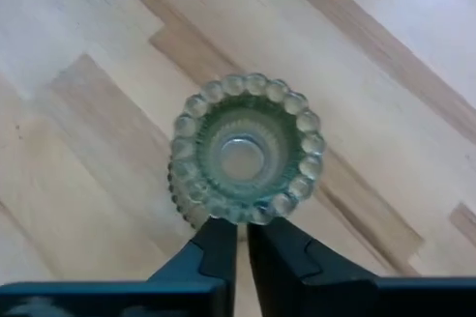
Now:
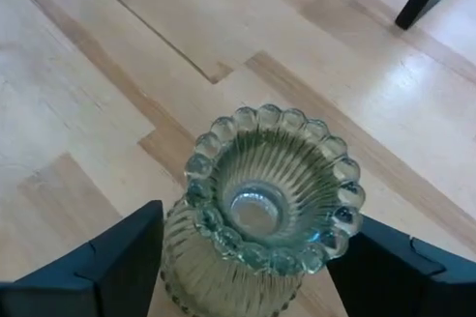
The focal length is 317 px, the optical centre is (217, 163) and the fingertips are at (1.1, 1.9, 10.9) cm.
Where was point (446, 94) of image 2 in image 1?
out of view
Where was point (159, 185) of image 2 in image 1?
[171, 80]
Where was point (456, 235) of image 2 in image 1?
[448, 119]
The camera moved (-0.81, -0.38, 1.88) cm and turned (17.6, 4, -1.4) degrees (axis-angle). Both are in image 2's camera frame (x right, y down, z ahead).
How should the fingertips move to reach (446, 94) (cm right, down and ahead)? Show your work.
In image 1: out of view, so can't triangulate
Depth by eye ~ 19.4 cm
Right of the camera ~ 14.2 cm
Down from the camera ~ -4.3 cm
Offset = (right, down, depth) - fingertips = (14.2, -4.3, 19.4) - (1.1, 1.9, 10.9) = (13.1, -6.2, 8.5) cm
Between the fingers? no
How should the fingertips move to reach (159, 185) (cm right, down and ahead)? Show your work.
In image 1: (171, 80)
Lens distortion: small
Without the rotation = (171, 80) rotated by (-17.6, -4, 1.4) degrees = (151, 178)
Parallax in x = 151 - 159 = -8 px, too small to triangulate
Depth by eye ~ 16.3 cm
Right of the camera = (x - centre x) * depth / focal length = (159 - 217) * 16.3 / 317 = -3.0 cm
Down from the camera = (y - centre y) * depth / focal length = (185 - 163) * 16.3 / 317 = 1.1 cm
Offset = (right, down, depth) - fingertips = (-3.0, 1.1, 16.3) - (1.1, 1.9, 10.9) = (-4.1, -0.8, 5.4) cm
Between the fingers? no
